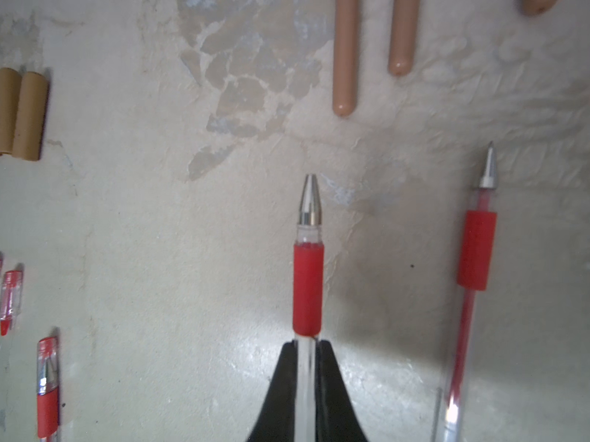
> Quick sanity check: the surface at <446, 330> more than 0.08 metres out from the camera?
Yes
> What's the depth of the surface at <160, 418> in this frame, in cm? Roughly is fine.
16 centimetres
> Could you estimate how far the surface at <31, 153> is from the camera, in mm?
190 millimetres
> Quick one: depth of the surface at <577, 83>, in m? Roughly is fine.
0.09 metres
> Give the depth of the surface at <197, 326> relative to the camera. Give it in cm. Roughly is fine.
15 centimetres
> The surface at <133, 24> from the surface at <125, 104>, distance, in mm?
47 millimetres
